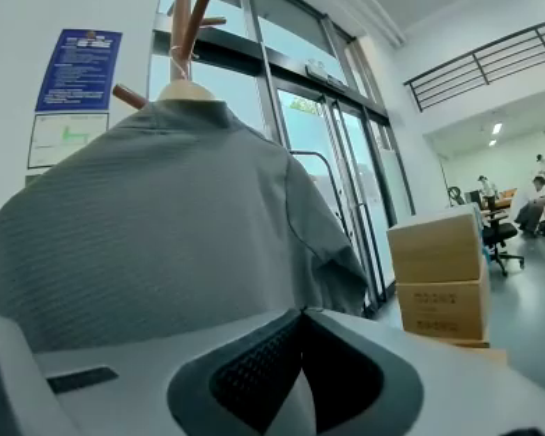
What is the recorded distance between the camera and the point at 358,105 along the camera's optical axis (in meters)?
2.465

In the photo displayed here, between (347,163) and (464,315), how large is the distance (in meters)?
1.732

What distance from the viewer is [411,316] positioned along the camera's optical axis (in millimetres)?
804

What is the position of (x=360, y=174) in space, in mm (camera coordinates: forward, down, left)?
(2205, -484, -982)

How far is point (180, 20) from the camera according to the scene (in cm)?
24.8

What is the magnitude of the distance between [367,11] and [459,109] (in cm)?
259.6

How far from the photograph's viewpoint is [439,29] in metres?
2.531

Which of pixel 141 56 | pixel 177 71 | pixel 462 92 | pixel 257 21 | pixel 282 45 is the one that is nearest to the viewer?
pixel 177 71

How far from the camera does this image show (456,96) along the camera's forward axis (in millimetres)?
2766

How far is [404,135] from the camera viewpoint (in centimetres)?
298.2

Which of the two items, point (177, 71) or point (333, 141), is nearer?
point (177, 71)

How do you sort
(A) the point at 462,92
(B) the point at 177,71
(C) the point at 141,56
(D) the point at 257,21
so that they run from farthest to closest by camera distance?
(A) the point at 462,92 → (D) the point at 257,21 → (C) the point at 141,56 → (B) the point at 177,71

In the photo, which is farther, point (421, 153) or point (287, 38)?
point (421, 153)

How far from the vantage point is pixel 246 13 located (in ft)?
5.336

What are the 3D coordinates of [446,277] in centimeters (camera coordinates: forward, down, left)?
(67.0, 25.8, -69.2)

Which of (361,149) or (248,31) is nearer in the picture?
(248,31)

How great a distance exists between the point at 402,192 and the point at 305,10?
3430mm

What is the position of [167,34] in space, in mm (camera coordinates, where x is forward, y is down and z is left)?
(1084, -1208, 754)

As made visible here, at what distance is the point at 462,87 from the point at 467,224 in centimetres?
437.6

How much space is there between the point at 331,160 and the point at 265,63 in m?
1.080

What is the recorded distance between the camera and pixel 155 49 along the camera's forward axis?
1120 mm

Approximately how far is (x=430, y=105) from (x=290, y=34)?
317.8 cm

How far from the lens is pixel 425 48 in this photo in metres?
2.900
